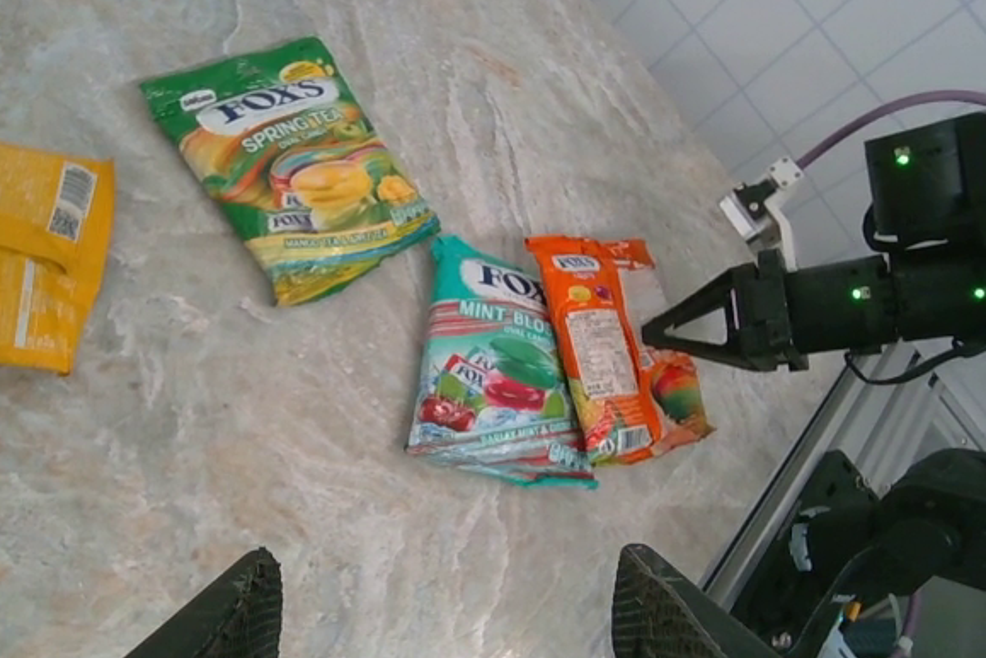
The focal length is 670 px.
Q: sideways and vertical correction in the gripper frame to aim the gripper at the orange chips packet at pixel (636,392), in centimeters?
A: Right: 12.9 cm; down: 15.6 cm.
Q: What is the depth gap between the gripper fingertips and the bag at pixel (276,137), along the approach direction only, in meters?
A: 0.357 m.
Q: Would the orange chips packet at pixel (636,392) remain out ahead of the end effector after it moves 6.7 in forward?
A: Yep.
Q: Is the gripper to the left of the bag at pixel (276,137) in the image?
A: Nope.
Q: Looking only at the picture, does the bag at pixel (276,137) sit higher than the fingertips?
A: Yep.
